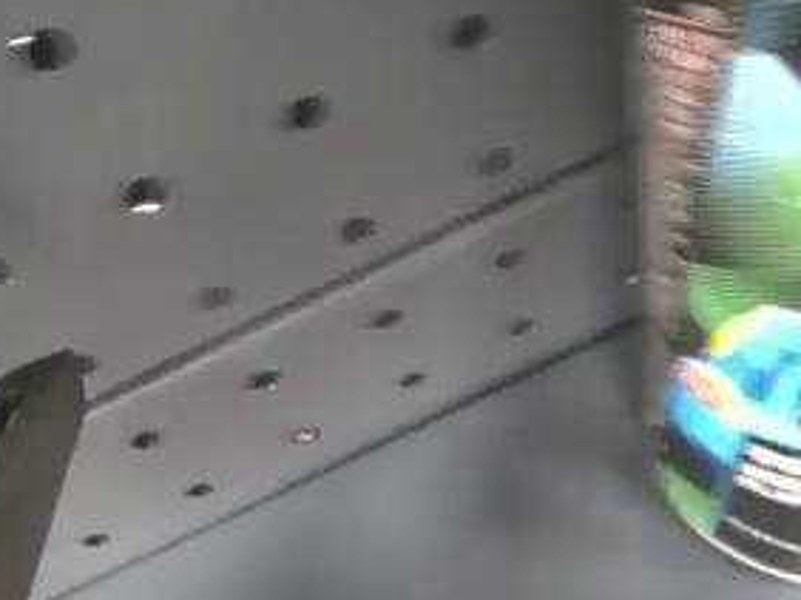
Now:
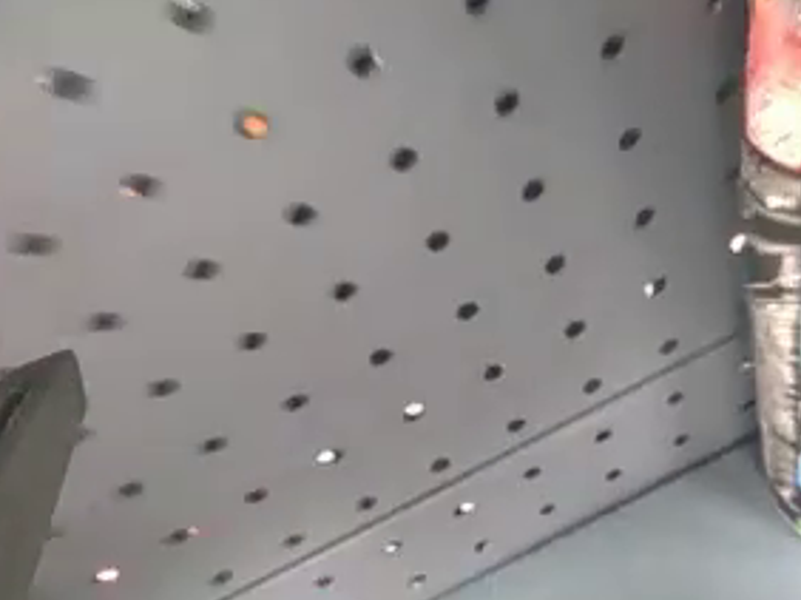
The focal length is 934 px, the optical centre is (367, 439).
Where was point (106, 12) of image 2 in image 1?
out of view
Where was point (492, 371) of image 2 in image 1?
[304, 112]
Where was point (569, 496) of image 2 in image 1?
[447, 359]
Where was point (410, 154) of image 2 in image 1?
out of view
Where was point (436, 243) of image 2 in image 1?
out of view
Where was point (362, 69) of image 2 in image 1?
out of view
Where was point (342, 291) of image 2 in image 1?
out of view
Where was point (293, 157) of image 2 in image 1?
out of view
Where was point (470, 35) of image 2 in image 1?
out of view
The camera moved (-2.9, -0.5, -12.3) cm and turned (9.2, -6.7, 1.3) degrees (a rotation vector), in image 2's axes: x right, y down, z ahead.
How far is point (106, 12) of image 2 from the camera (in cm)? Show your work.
Same point in image 1: out of view, so can't triangulate
Depth: about 16.0 cm
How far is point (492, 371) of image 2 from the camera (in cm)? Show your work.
Same point in image 1: (304, 112)
Lens distortion: small
Corrected for the turn = (304, 112) rotated by (-9.2, 6.7, -1.3) degrees = (408, 273)
Parallax in y = 273 - 371 = -98 px
Pixels from centre = 273 - 439 = -166 px
Depth = (focal length * move down - pixels from centre * move ahead) / parallax = (934 * (-0.5) - (-166) * (-12.3)) / (-98) = (-467 - 2041.8) / (-98) = -2508.8 / (-98) = 25.6 cm
